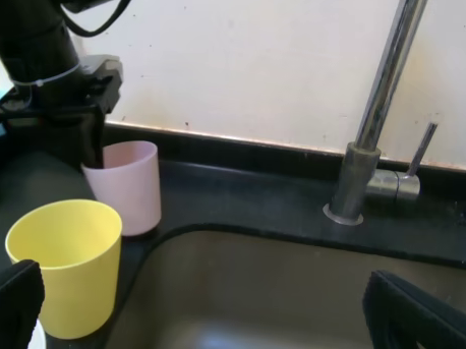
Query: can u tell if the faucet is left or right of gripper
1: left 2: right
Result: 2
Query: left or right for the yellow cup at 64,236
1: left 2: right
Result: 1
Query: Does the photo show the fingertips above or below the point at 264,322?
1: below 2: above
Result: 2
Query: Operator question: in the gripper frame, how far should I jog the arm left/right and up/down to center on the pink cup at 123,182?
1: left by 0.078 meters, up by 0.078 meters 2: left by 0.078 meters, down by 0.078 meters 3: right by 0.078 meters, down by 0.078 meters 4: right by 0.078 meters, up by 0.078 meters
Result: 2
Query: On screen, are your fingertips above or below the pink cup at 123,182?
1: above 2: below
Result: 2
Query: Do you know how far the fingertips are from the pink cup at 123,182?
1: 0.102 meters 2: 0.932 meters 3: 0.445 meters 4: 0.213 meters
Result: 4
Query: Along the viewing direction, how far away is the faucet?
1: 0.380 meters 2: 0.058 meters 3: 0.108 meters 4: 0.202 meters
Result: 1
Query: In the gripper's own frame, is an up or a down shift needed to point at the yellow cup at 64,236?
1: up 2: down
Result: 2
